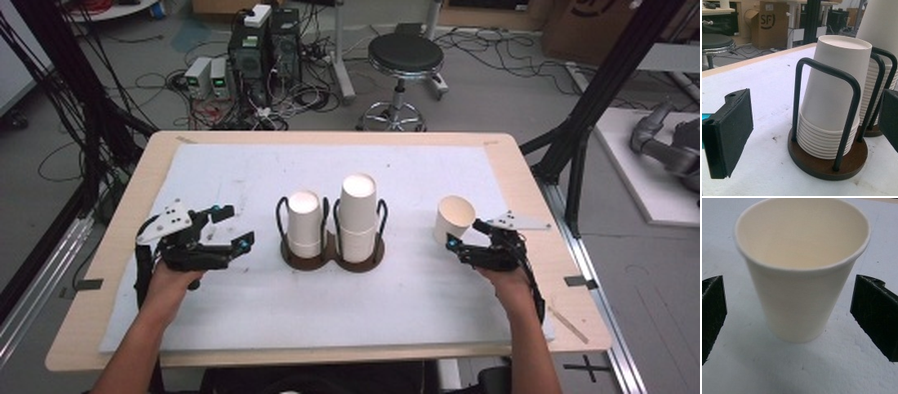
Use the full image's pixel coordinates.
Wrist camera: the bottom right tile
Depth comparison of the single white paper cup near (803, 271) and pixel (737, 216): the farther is pixel (737, 216).
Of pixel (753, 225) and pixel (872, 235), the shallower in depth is pixel (753, 225).
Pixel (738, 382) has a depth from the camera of 0.124 meters.
